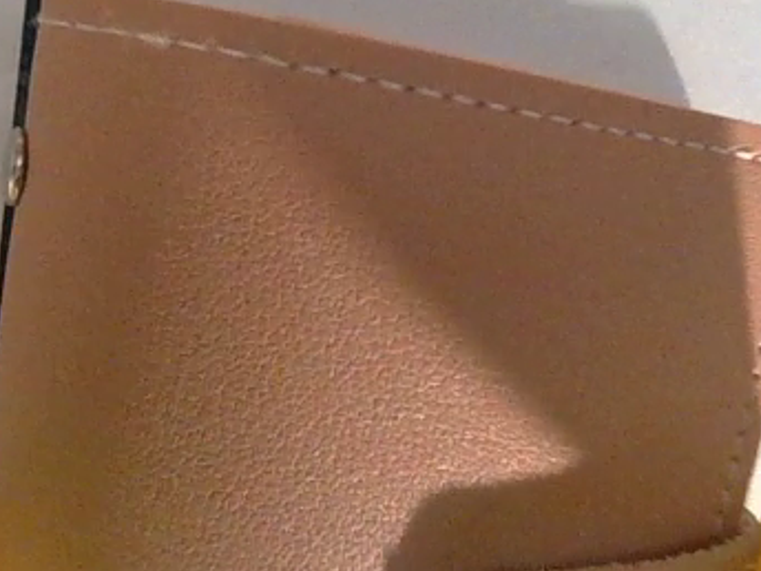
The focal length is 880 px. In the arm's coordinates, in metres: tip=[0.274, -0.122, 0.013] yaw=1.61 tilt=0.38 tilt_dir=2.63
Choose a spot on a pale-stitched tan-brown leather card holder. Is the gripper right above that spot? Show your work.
Pale-stitched tan-brown leather card holder: at (357, 417)
Where the gripper would land: (365, 540)
Gap right in the picture ≈ -0.005 m
Gap up in the picture ≈ 0.022 m
Picture right, in the arm's axes = (cos(yaw), sin(yaw)) = (cos(1.61), sin(1.61)) = (-0.039, 0.999)
Picture up, in the arm's axes = (-sin(yaw), cos(yaw)) = (-0.999, -0.039)
Move = gap right × picture right + gap up × picture up = -0.005 × (-0.039, 0.999) + 0.022 × (-0.999, -0.039) = (-0.022, -0.006) m
New position = tip + move = (0.274, -0.122) + (-0.022, -0.006) = (0.252, -0.128) m
Distance to move = √((-0.022)² + (-0.006)²) = 0.023 m
Lined up (within 0.02 m)? 0.023 ≥ 0.02, so no
